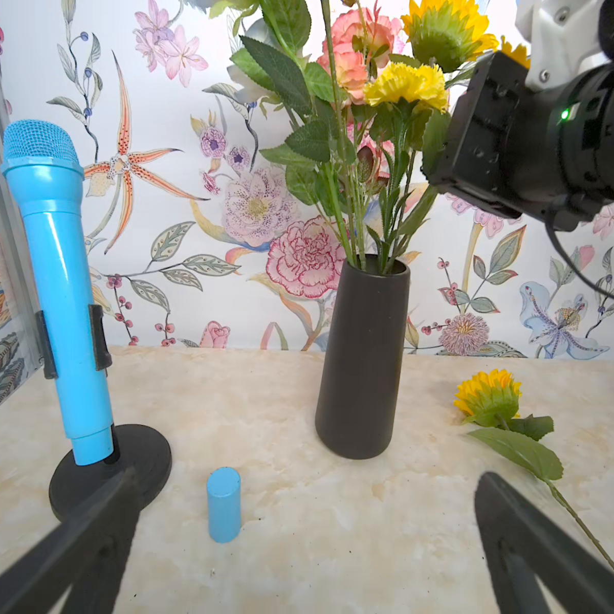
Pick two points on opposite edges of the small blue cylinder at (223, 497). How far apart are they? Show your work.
Real size ~ 6.5 cm
Edge pixels: (223, 467), (224, 543)
Size in pixels = sqrt((224 - 223)**2 + (543 - 467)**2) = 76 px
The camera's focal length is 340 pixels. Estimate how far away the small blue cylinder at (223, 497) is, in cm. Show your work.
Depth = focal length * real size / size in pixels = 340 * 6.5 / 76 = 29.1 cm
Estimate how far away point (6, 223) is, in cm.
49.6
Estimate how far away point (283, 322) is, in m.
0.602
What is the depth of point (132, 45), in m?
0.441
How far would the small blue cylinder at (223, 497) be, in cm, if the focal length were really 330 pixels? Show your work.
Depth = focal length * real size / size in pixels = 330 * 6.5 / 76 = 28.2 cm
